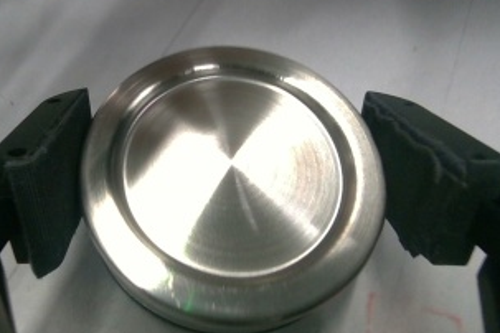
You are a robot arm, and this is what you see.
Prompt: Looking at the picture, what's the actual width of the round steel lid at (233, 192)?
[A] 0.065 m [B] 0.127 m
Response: A

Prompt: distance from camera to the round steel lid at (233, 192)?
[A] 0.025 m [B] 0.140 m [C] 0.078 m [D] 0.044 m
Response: C

